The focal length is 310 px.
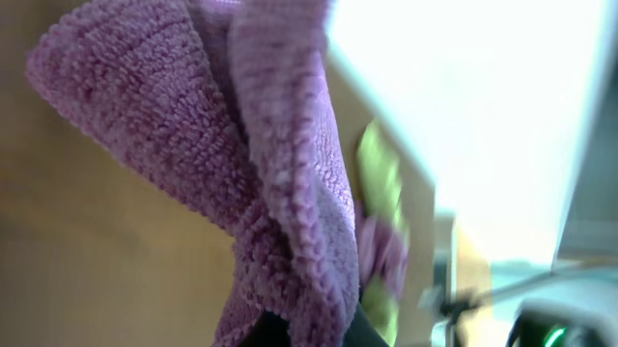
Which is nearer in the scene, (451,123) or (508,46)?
(508,46)

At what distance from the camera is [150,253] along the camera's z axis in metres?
0.248

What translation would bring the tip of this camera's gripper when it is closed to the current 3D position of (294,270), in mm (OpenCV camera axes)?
(-3, -10, -17)

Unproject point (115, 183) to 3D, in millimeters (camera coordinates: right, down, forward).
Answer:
(-144, 7, 229)

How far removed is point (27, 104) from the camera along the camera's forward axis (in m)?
0.190

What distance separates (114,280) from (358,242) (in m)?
0.354

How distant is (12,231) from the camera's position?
181 mm

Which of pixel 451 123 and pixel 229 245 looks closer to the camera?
pixel 229 245

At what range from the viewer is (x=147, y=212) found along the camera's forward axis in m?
0.248

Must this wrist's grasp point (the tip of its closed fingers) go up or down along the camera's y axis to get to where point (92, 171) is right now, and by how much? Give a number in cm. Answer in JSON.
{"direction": "up", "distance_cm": 3.6}

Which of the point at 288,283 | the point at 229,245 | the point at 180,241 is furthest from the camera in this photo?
the point at 229,245

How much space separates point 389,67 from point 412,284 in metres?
0.553

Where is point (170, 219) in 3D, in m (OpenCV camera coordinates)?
(-0.119, 0.038, 0.264)

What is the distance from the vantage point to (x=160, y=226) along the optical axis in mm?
256

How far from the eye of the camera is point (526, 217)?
107.9 cm

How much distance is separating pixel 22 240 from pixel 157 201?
0.086 m

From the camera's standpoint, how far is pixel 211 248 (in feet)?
0.975

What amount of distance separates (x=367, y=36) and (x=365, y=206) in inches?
11.30

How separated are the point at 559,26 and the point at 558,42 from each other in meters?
0.034

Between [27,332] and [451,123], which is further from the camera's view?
[451,123]

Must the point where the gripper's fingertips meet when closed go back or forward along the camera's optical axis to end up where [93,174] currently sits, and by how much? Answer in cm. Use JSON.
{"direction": "forward", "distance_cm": 12.2}

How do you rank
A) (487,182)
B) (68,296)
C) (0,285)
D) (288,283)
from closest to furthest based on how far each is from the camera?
(288,283), (0,285), (68,296), (487,182)

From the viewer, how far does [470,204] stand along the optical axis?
105.8cm

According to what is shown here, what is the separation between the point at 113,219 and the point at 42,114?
0.082 metres

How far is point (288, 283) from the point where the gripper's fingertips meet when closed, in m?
0.017

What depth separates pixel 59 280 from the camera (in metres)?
0.199

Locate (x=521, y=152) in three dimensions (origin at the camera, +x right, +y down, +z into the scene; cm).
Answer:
(50.3, -5.1, 74.2)
